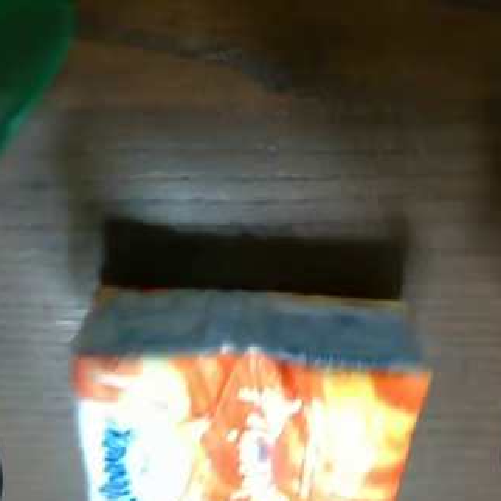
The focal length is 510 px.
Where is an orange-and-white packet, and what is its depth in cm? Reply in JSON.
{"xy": [250, 390], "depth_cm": 9.8}
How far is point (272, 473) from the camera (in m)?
0.11
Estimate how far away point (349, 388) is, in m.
0.10
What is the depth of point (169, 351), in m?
0.10
